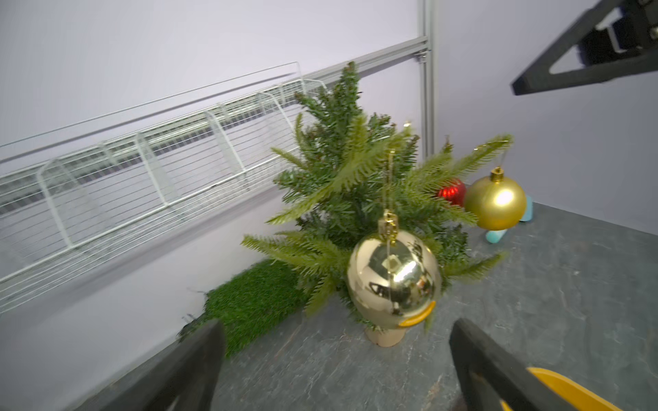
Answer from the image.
The distance from the camera to the point at [461, 376] comes out to 8 cm.
Between the point at [150, 196] and the point at [438, 382], the one that lies farther from the camera is the point at [150, 196].
Straight-line distance, the point at [296, 309] to the point at [215, 215]: 27 cm.
Going straight from the point at [149, 266] to the point at [461, 376] covers 59 cm.
The segment joining the point at [438, 382] and the point at [393, 356] has a length of 7 cm.
In this image, the depth of the point at [149, 266] is roughly 48 cm.
